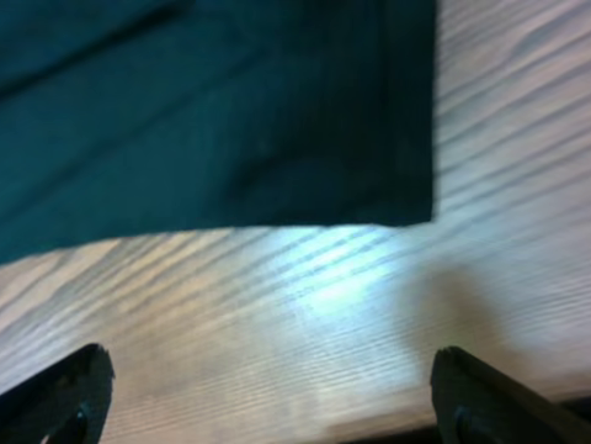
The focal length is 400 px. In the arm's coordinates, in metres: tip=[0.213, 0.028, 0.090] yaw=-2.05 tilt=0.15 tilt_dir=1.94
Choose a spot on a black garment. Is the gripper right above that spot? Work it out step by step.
Black garment: at (92, 121)
Where the gripper would land: (294, 184)
Gap right in the picture ≈ -0.089 m
Gap up in the picture ≈ 0.026 m
Picture right, in the arm's axes = (cos(yaw), sin(yaw)) = (cos(-2.05), sin(-2.05)) = (-0.461, -0.887)
Picture up, in the arm's axes = (-sin(yaw), cos(yaw)) = (0.887, -0.461)
Move = gap right × picture right + gap up × picture up = -0.089 × (-0.461, -0.887) + 0.026 × (0.887, -0.461) = (0.064, 0.067) m
Goal = tip + move = (0.213, 0.028) + (0.064, 0.067) = (0.277, 0.095) m
Distance to move = √(0.064² + 0.067²) = 0.093 m
Lined up (within 0.02 m)? 0.093 ≥ 0.02, so no
